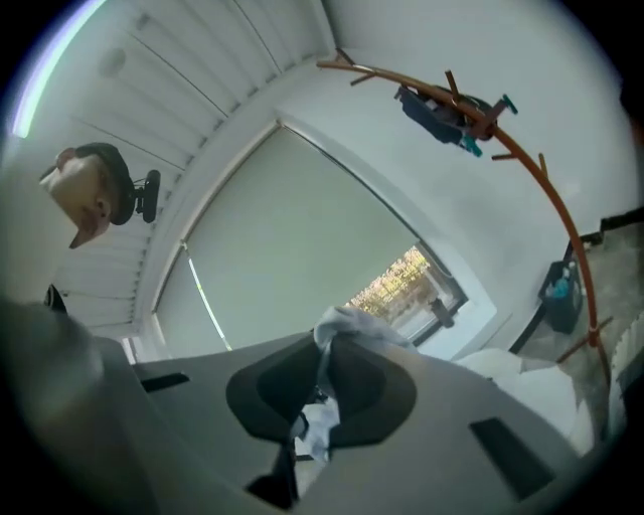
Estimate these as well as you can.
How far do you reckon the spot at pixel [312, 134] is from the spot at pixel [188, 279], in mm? 1863 mm.
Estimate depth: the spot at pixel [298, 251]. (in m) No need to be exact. 0.98 m.
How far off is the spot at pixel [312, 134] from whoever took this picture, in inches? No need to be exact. 37 in.
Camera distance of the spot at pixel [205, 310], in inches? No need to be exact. 47 in.
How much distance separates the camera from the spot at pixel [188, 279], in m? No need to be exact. 1.33 m.
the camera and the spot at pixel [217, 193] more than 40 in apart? Yes.
